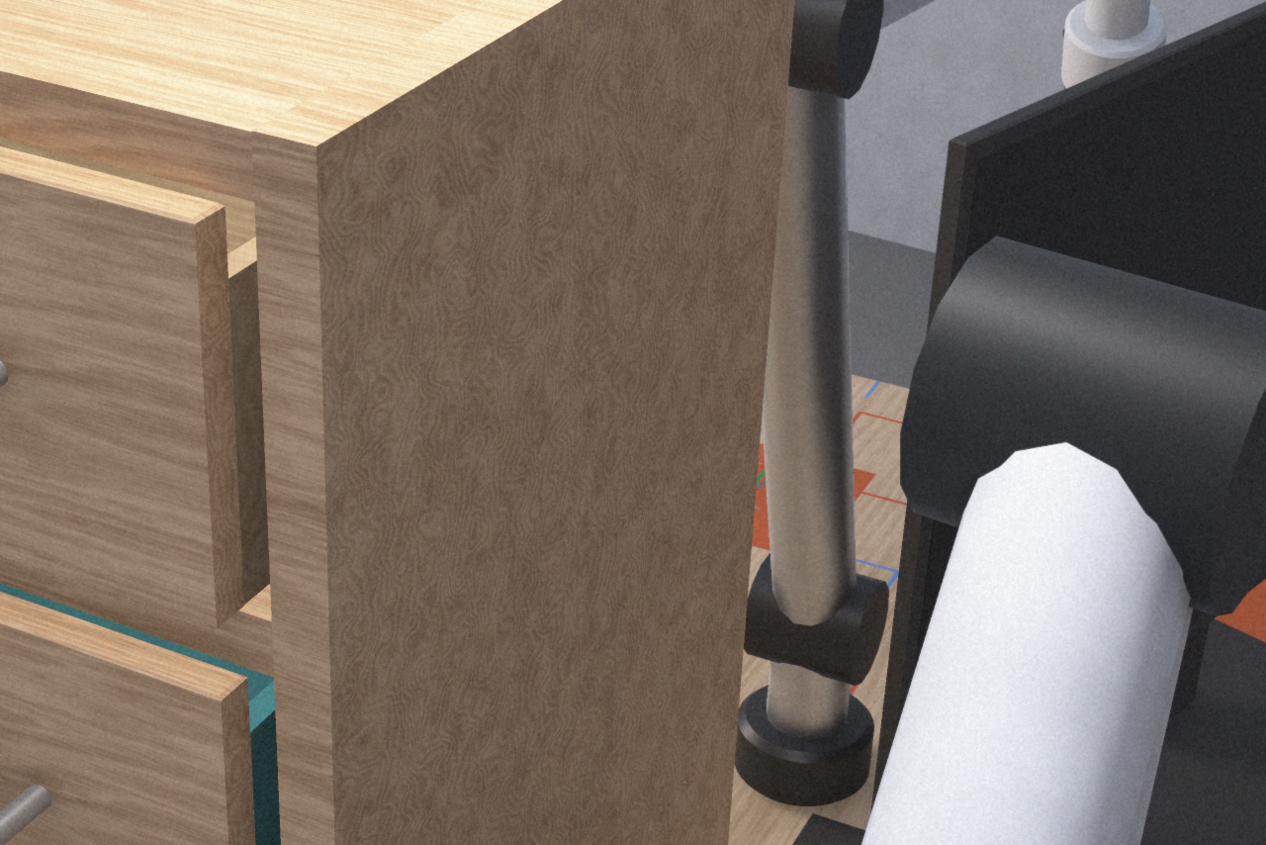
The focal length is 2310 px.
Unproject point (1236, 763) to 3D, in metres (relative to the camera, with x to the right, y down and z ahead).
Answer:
(0.322, 0.182, 1.234)

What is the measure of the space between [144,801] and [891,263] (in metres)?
2.984

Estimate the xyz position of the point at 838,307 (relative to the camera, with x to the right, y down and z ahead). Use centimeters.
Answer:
(9.0, -5.1, 101.5)

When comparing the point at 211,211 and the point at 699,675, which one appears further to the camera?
the point at 699,675

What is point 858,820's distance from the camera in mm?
1194

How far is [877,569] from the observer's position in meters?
1.406

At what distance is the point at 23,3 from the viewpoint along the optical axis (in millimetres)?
594

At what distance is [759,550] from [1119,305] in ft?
3.123

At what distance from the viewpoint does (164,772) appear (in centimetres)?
61.7

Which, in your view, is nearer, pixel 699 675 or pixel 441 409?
pixel 441 409

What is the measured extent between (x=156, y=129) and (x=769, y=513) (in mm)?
619

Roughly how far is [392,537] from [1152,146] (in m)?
0.495

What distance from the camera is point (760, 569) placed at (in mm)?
1174

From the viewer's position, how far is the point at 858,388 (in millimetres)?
1609

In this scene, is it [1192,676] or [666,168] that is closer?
[666,168]

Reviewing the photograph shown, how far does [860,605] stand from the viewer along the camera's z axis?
115.3cm

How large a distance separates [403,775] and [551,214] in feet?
0.529

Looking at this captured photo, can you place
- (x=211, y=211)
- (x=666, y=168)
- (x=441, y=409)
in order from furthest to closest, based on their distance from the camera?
(x=666, y=168) > (x=441, y=409) > (x=211, y=211)

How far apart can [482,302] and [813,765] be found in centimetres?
62.1

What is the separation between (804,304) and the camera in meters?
1.005

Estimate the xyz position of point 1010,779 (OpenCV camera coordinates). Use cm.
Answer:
(7.1, 6.7, 43.5)

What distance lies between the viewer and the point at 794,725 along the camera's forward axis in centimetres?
119.3

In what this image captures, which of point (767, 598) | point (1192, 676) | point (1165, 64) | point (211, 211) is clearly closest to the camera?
point (211, 211)
